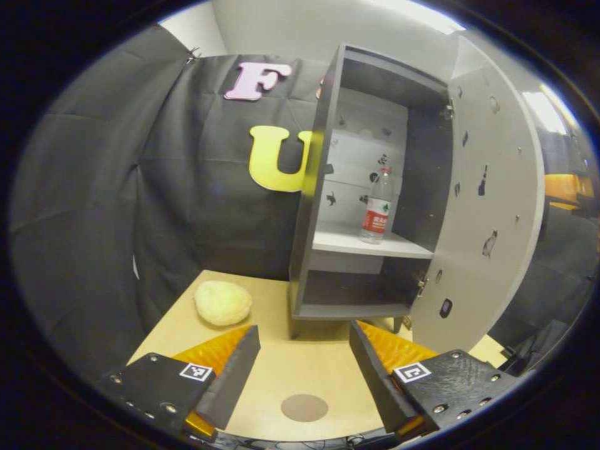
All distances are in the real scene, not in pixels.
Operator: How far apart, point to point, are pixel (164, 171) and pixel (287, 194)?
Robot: Around 529 mm, point to point.
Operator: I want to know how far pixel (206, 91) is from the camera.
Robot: About 622 mm.
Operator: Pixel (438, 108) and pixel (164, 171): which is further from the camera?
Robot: Pixel (164, 171) is deeper.
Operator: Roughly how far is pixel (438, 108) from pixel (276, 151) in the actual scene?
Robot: It's about 614 mm.
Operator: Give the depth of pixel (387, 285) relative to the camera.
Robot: Maybe 610 mm.
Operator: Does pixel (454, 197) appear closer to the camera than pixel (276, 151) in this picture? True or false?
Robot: True
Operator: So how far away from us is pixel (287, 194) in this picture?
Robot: That's 748 mm.
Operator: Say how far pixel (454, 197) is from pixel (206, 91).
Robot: That's roughly 1020 mm.
